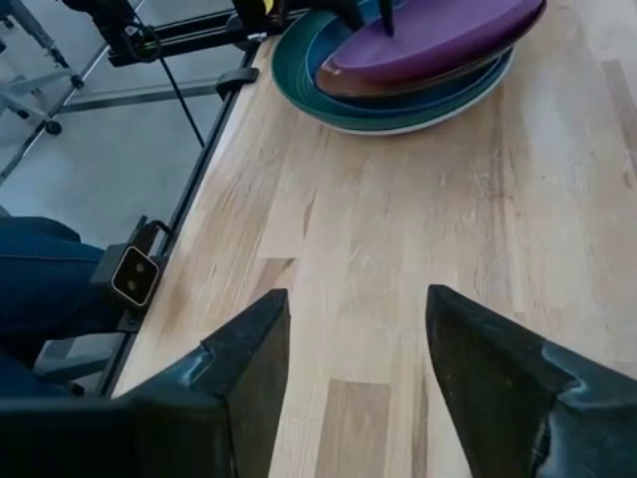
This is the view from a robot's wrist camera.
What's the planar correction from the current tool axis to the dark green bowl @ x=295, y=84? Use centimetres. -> Aligning the claw with the dark green bowl @ x=295, y=84 in the end effector's frame takes 3.8 centimetres to the left and 4.9 centimetres up.
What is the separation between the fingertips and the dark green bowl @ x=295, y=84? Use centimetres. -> Measured at the fingertips, my distance to the dark green bowl is 39.5 centimetres.
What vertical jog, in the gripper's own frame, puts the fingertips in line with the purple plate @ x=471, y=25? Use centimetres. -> The up/down offset of the purple plate @ x=471, y=25 from the tool axis, in the end effector's frame, is 9.6 centimetres up.
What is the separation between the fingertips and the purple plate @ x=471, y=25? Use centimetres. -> Measured at the fingertips, my distance to the purple plate is 33.4 centimetres.
